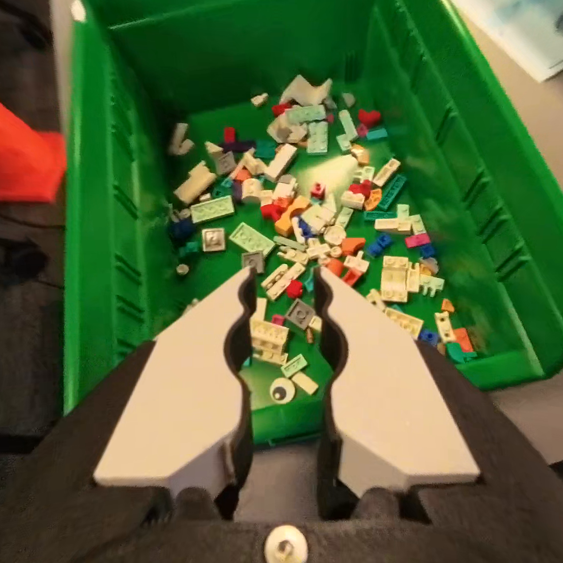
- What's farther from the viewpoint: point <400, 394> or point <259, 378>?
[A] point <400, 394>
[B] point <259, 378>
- [B]
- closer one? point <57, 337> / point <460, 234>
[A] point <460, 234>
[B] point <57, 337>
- [A]
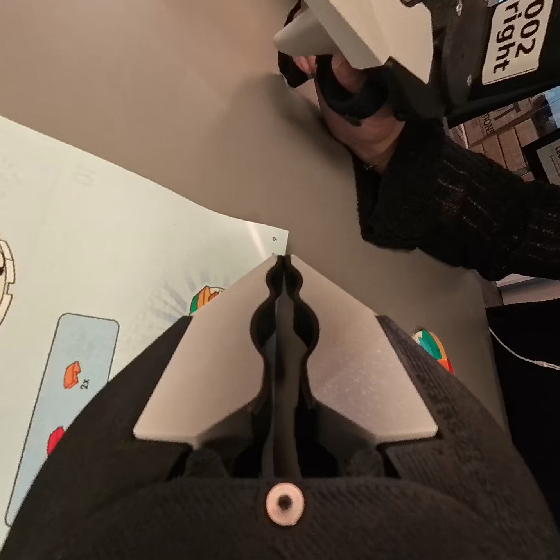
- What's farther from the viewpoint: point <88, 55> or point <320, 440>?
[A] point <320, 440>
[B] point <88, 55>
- [B]
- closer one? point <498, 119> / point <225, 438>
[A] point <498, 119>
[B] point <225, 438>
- [B]
